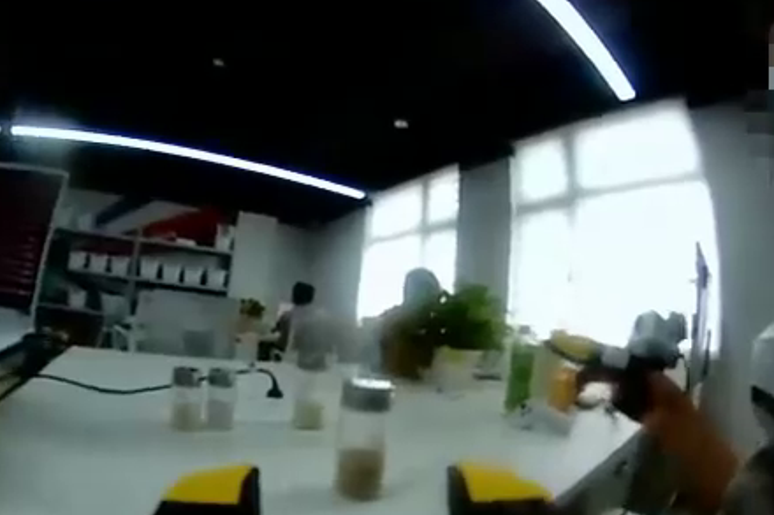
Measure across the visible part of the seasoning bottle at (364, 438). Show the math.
Physical span: about 4.8 cm
Opposite edges: (338, 435), (385, 441)
Span in the image = sqrt((385 - 338)^2 + (441 - 435)^2) = 47 px
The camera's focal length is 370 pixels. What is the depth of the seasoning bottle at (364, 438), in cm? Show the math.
Distance = focal length * physical span / span in the image = 370 * 4.8 / 47 = 37.8 cm
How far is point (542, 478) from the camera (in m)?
0.397
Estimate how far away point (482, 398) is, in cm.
101.6
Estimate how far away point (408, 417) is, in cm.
72.2
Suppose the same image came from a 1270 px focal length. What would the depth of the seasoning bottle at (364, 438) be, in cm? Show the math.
Distance = focal length * physical span / span in the image = 1270 * 4.8 / 47 = 129.7 cm
